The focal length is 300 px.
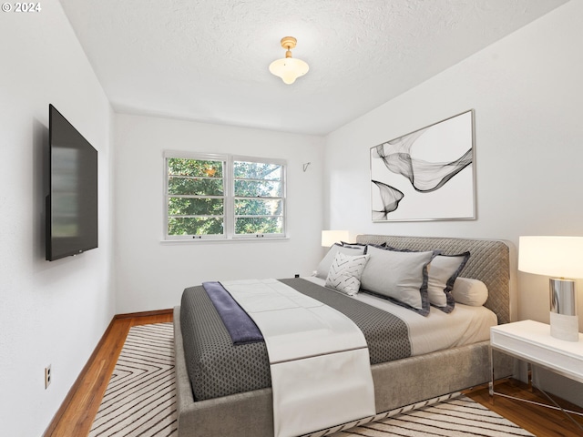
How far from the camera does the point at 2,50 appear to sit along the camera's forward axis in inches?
52.7

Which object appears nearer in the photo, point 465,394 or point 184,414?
point 184,414

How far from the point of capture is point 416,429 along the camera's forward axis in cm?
180

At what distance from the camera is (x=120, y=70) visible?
2908 mm

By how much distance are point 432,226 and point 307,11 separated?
225cm

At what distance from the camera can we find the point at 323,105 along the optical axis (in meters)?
3.77

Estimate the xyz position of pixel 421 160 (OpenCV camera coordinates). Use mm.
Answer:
(1366, -609, 3203)

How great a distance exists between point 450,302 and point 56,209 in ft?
8.93

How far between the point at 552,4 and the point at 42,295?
12.2ft

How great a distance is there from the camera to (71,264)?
2.22 meters

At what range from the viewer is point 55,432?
1800mm

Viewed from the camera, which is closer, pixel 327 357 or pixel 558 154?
pixel 327 357

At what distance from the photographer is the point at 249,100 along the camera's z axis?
361 cm

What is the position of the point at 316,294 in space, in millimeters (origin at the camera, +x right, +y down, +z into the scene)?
(222, 675, 2701)

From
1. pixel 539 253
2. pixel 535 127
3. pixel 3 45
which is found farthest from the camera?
pixel 535 127

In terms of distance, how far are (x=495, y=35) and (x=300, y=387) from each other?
9.56 feet

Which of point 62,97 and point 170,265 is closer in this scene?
point 62,97

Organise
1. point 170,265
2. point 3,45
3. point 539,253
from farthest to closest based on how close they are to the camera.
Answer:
point 170,265, point 539,253, point 3,45

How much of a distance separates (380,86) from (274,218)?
8.24ft

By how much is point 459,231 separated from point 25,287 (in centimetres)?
318

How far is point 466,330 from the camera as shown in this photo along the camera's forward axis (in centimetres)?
220

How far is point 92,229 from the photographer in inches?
102

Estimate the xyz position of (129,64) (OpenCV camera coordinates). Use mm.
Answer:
(-1482, -1415, 2791)
